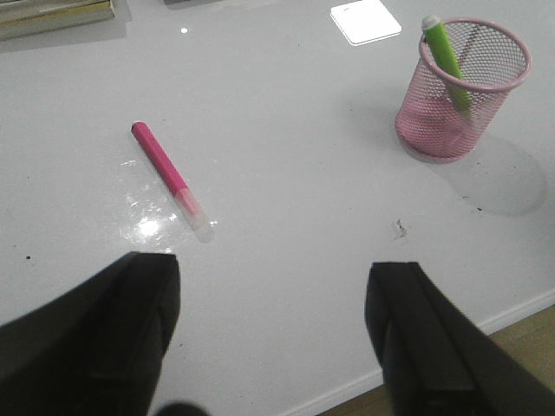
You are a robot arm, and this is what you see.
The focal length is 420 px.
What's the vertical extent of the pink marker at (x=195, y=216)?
Approx. 1.6 cm
